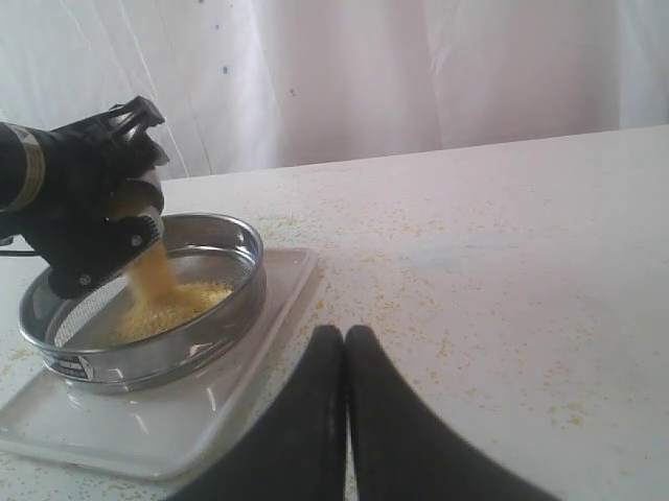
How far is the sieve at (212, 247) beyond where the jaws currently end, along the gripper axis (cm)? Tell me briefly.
It's 40.3 centimetres.
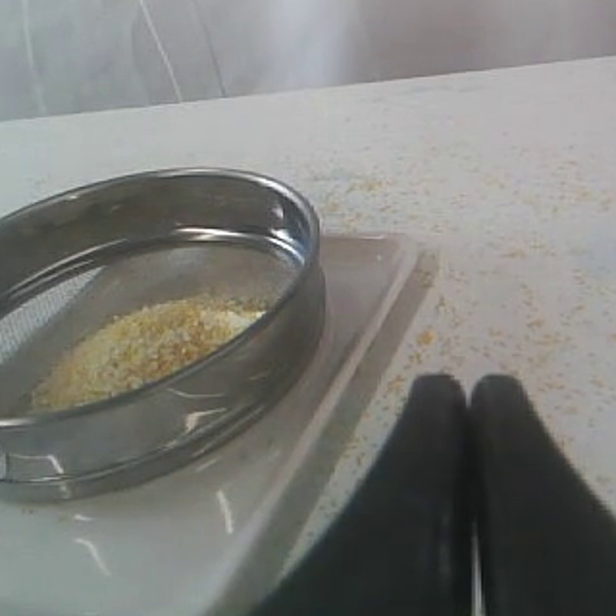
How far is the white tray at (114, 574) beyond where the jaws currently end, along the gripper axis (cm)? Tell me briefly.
It's 18.3 centimetres.
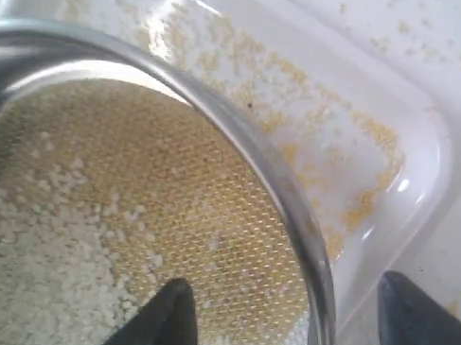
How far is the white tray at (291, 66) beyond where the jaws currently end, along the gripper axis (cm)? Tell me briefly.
It's 8.0 centimetres.
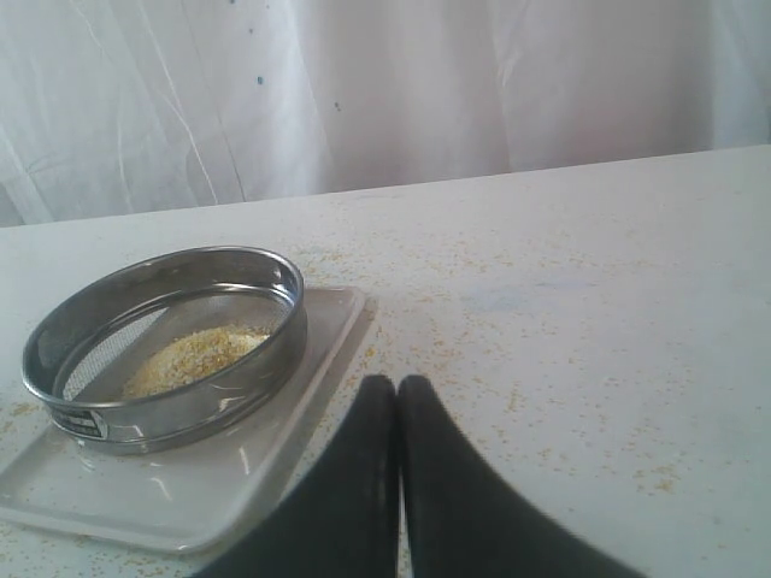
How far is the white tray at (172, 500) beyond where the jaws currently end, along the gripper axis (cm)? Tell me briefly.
It's 18.4 centimetres.
